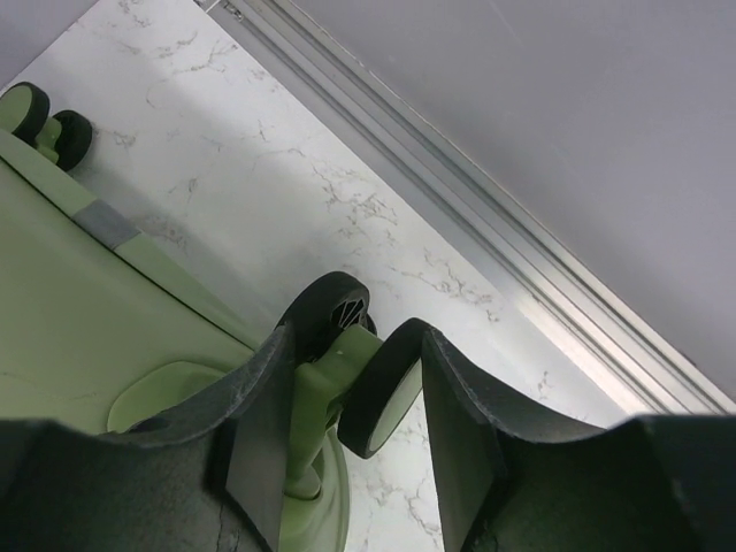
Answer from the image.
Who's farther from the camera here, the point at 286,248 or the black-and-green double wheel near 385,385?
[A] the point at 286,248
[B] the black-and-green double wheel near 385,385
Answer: [A] the point at 286,248
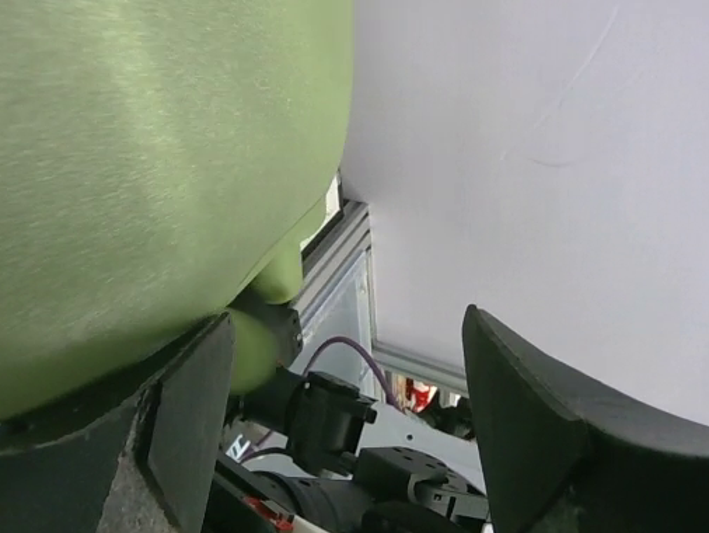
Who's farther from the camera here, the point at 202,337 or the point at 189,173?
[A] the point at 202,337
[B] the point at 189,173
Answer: [A] the point at 202,337
